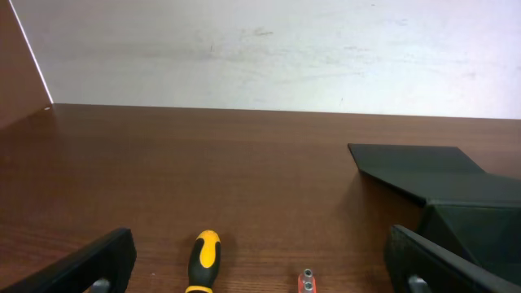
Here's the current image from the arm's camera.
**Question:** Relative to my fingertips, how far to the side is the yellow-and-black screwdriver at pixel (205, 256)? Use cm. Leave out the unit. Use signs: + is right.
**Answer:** -5.2

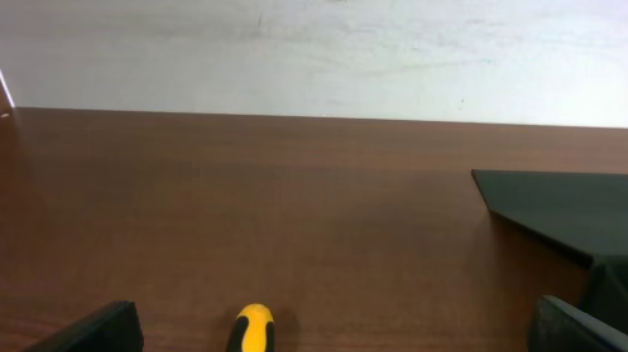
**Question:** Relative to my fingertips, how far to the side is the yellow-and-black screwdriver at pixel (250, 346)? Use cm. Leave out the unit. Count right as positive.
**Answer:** -5.2

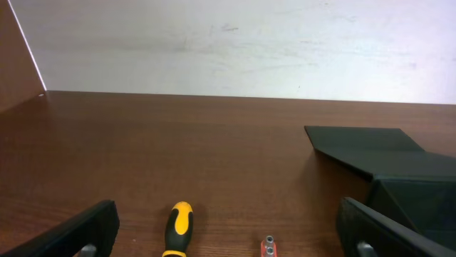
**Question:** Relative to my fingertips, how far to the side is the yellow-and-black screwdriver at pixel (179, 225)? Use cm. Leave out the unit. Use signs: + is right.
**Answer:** -5.2

